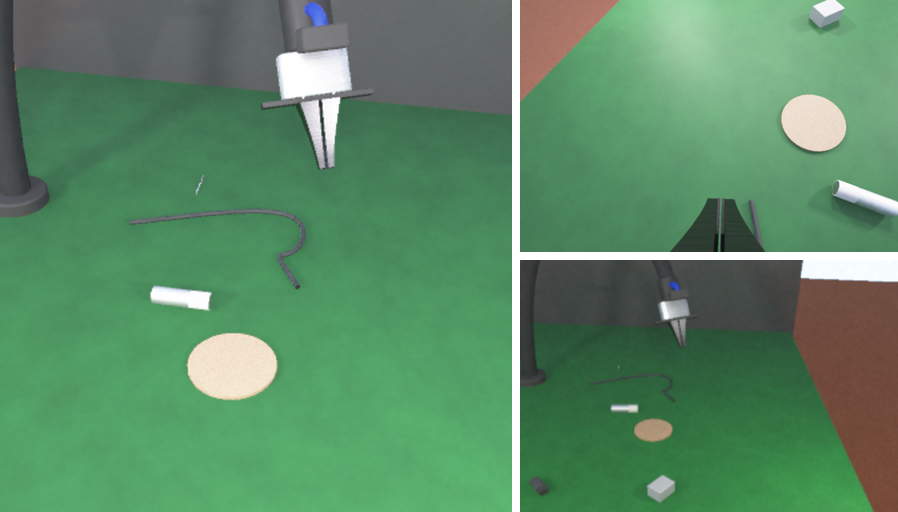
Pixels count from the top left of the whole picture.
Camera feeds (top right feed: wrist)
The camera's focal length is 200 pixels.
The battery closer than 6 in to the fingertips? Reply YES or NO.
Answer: NO.
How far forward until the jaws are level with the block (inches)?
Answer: 11.0
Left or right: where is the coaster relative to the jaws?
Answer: right
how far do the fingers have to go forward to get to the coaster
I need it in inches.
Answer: 7.5
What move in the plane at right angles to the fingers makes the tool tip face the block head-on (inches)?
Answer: right by 7.6, up by 9.1
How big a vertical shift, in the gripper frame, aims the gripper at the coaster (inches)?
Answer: up by 1.3
